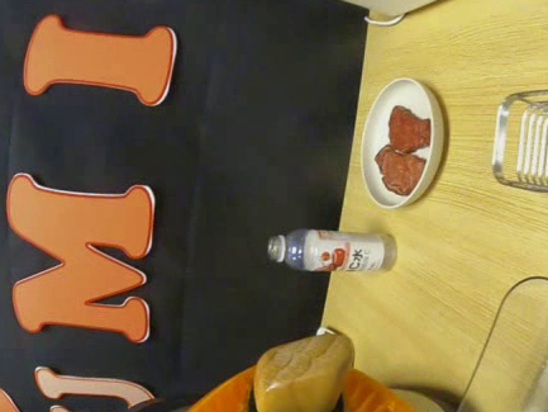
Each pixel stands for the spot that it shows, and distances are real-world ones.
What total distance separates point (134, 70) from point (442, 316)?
68.1 cm

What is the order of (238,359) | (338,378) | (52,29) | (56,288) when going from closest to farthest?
1. (338,378)
2. (52,29)
3. (56,288)
4. (238,359)

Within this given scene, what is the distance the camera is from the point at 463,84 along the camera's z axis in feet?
1.49

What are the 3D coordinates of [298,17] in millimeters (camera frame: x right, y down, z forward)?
(45, -424, 722)

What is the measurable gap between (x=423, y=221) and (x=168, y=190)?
1.511 feet

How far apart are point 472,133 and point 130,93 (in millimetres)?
578

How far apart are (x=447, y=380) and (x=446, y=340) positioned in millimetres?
61

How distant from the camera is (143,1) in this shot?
0.64 m

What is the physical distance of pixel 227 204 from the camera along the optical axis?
78.2 centimetres

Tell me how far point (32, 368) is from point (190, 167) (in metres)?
0.66

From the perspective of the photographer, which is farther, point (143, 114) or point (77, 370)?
point (77, 370)

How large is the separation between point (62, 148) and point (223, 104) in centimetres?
32.1

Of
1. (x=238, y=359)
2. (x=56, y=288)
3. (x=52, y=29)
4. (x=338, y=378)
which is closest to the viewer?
(x=338, y=378)

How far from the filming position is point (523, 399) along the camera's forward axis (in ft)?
0.96

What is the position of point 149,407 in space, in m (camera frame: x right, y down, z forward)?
(-0.147, 0.268, 0.403)

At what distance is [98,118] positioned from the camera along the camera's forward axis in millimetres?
679

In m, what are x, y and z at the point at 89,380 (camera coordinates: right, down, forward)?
(-0.433, 0.466, 0.791)

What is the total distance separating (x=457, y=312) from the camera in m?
0.44

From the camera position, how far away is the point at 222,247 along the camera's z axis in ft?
2.62

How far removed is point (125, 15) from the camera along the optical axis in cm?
64.3

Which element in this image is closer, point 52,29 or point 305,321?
point 52,29

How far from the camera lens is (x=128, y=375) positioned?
32.00 inches
